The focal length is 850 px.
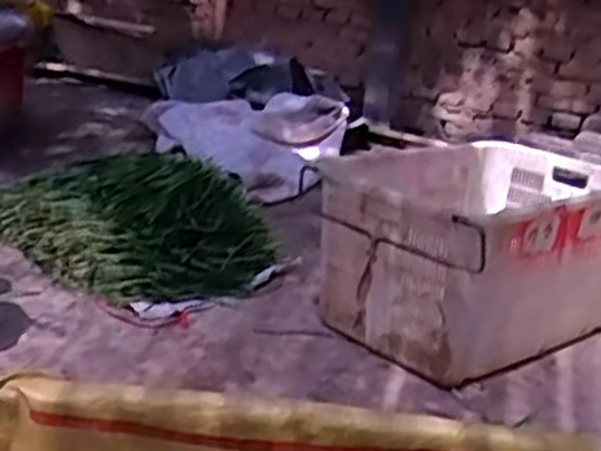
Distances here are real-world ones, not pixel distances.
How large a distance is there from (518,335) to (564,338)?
18.4 cm

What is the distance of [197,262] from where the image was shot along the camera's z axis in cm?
196.6

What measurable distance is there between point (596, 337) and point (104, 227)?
1.118m

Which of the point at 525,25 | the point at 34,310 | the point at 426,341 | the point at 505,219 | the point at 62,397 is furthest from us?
the point at 525,25

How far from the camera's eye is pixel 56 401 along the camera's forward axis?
80.6cm

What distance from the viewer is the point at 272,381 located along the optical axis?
1605 mm

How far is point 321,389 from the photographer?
5.213ft

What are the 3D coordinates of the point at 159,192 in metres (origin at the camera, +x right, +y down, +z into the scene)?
(-0.334, -0.078, 2.043)

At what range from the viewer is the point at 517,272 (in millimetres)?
1536

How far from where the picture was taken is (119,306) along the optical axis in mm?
1838

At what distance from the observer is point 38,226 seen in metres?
2.030

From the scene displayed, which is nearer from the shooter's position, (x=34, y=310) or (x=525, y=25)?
(x=34, y=310)

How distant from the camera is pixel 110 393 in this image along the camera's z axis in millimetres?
804

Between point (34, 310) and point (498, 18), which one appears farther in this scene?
point (498, 18)

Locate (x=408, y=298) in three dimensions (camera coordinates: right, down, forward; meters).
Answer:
(0.204, 0.138, 1.599)

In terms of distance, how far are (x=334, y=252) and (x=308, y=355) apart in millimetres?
210

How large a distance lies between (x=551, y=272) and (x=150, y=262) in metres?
0.869

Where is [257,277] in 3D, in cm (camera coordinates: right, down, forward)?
(-10.1, 12.2, 199.0)

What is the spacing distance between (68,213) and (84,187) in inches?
4.77

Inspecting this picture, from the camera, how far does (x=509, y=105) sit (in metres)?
2.808

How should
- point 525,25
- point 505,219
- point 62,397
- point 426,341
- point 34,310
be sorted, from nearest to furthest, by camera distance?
point 62,397
point 505,219
point 426,341
point 34,310
point 525,25

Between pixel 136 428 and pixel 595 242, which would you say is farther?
pixel 595 242

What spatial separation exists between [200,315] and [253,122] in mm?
1172
